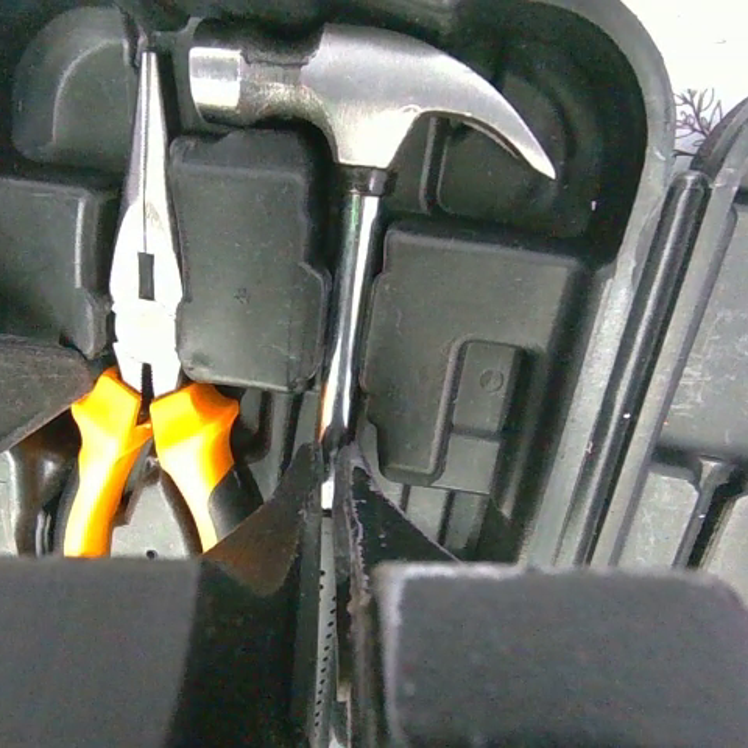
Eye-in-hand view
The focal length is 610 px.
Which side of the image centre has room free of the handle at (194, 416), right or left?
right

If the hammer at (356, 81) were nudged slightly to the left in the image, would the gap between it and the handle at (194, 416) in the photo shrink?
yes

